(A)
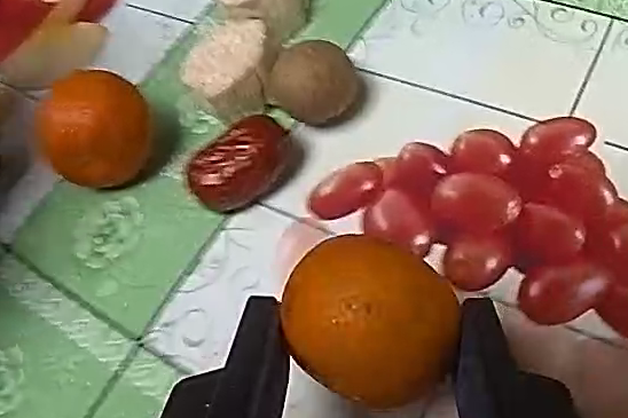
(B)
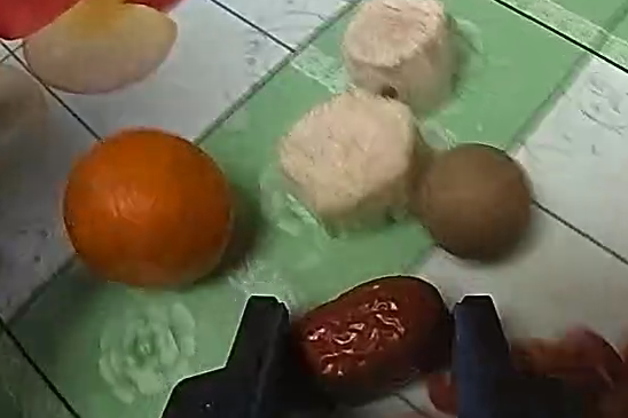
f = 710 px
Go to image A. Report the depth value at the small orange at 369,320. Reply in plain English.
The small orange at 369,320 appears at a camera distance of 4.1 inches.
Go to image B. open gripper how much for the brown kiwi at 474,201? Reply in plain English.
A grasp on the brown kiwi at 474,201 requires a jaw opening of about 0.9 inches.
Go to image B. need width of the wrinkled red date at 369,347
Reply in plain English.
The physical width of the wrinkled red date at 369,347 comes out to 1.1 inches.
